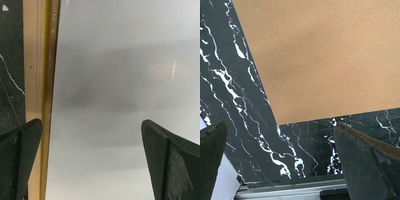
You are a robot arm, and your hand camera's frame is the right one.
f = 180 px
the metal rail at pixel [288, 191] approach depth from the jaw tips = 0.023 metres
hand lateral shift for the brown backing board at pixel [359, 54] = right 0.109 metres
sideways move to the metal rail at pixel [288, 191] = right 0.016 metres
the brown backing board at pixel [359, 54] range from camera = 0.248 metres
